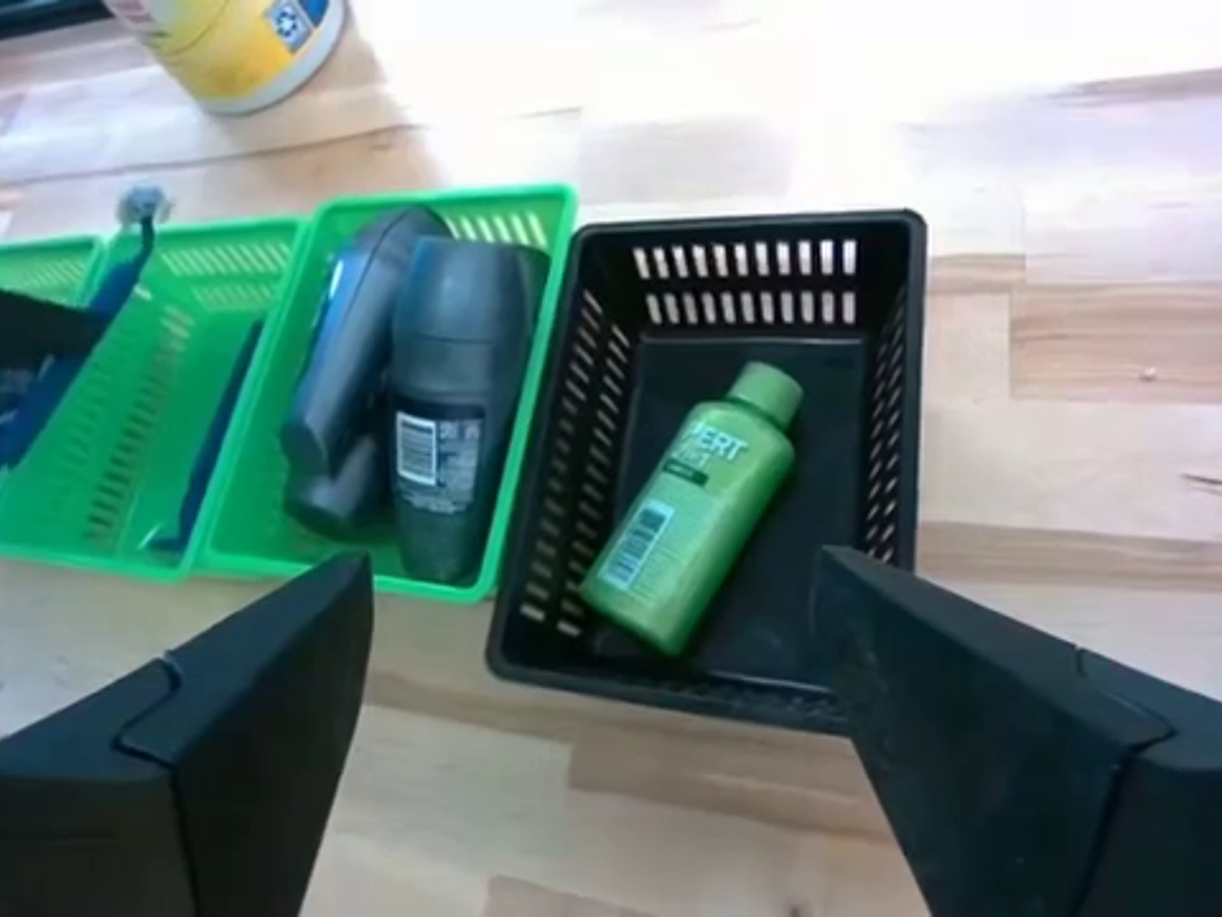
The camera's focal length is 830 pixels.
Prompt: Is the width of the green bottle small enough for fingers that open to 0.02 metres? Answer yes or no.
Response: no

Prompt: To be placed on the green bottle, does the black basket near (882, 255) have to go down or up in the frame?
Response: down

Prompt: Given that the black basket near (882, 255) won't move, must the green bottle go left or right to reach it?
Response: right

